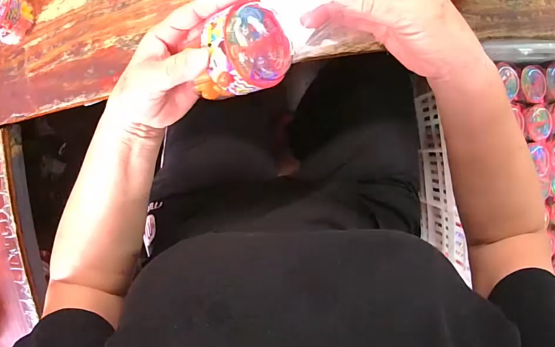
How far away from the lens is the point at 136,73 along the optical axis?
0.258m

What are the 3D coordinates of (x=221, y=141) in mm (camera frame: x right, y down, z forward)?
(-88, -50, 560)

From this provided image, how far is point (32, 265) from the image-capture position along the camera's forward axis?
41.9 centimetres

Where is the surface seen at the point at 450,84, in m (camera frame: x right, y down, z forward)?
(0.139, -0.067, 0.257)

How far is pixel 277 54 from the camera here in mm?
265

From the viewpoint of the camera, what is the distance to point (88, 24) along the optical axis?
0.377 m

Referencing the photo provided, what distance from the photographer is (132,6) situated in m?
0.380

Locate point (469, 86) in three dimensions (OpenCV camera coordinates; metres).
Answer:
(0.150, -0.064, 0.245)

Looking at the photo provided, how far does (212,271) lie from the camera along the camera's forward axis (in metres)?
0.277

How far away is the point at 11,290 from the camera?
1.291ft

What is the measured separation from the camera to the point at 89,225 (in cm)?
30.4

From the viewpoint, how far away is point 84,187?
0.309 metres
